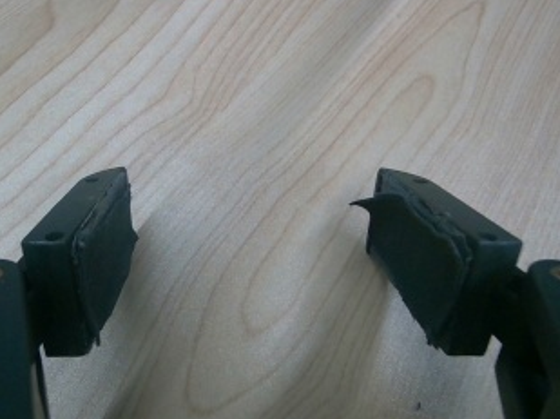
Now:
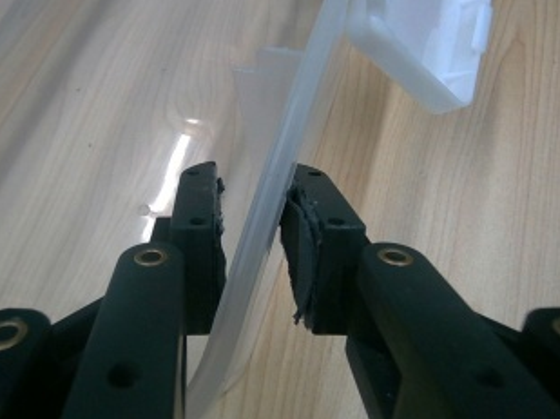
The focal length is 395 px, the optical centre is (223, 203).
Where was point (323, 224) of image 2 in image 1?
on the gripper
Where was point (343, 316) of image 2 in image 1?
on the gripper
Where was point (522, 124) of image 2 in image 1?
out of view
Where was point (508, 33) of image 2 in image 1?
out of view
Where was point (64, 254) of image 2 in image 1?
out of view
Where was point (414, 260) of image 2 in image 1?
on the gripper
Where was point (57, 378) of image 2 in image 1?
on the gripper
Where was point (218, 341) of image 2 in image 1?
moved
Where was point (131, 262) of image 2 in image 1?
on the gripper
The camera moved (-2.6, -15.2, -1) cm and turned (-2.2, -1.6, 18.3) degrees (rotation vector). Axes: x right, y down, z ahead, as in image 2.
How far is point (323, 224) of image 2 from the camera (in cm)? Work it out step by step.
Same point in image 1: it moves with the camera, so can't triangulate
Depth by eye ~ 8.0 cm
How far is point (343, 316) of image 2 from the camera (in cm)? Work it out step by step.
Same point in image 1: it moves with the camera, so can't triangulate
Depth by eye ~ 8.4 cm
